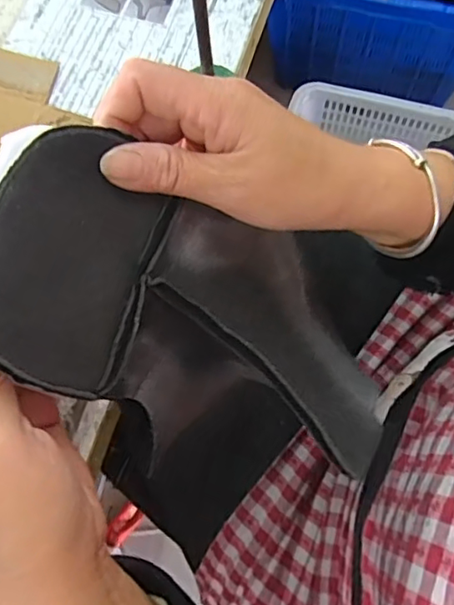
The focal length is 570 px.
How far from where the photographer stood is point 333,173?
0.842 feet

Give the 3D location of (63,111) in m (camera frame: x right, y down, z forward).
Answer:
(-0.141, -0.167, 0.468)

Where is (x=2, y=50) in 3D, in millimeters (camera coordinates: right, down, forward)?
(-204, -231, 485)

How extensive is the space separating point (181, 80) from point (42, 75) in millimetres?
293

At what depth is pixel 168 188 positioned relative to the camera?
0.255 meters

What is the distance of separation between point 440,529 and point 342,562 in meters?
0.182

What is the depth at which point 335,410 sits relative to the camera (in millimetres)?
322

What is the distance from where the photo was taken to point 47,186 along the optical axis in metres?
0.234

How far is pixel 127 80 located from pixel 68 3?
337mm

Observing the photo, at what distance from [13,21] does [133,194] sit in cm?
35.6

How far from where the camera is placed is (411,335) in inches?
18.51

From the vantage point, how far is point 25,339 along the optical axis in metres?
0.235

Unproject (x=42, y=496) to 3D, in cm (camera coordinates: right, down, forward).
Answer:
(-6.8, 6.8, 22.3)

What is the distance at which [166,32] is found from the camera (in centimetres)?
48.6

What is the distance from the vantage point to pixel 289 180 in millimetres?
250

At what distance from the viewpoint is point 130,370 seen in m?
0.275
